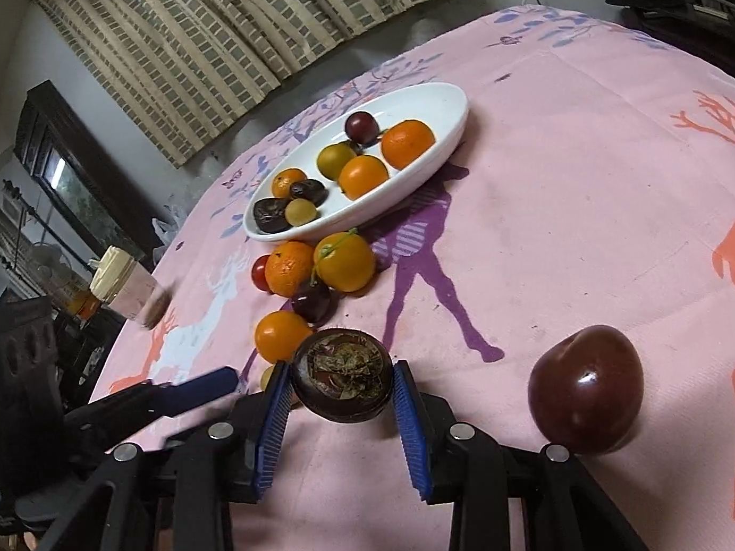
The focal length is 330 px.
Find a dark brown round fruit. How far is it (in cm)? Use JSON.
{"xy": [342, 374], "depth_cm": 10.8}
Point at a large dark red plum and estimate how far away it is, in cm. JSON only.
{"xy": [584, 390], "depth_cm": 6.8}
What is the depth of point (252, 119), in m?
1.184
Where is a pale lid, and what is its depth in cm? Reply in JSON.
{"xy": [120, 280], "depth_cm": 37.7}
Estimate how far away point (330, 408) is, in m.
0.108
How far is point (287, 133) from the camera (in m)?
0.674
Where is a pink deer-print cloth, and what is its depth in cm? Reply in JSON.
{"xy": [579, 191], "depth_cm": 14.4}
